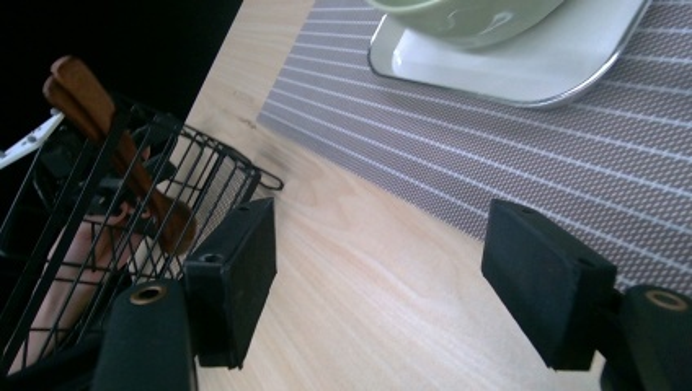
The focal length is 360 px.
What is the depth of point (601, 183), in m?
0.15
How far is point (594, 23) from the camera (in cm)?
16.6
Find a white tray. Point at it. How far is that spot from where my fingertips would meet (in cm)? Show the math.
Where the fingertips would meet: pixel (373, 215), depth ≈ 11.2 cm
White tray: pixel (534, 70), depth ≈ 17.9 cm
Forward = object depth - fingertip depth = 17.9 - 11.2 = 6.7 cm
Right of the fingertips ≈ 8.7 cm
Down from the fingertips ≈ -7.0 cm
Total distance = √(forward² + right² + down²) = √(6.7² + 8.7² + (-7.0)²) = 13.0 cm
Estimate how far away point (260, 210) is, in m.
0.09
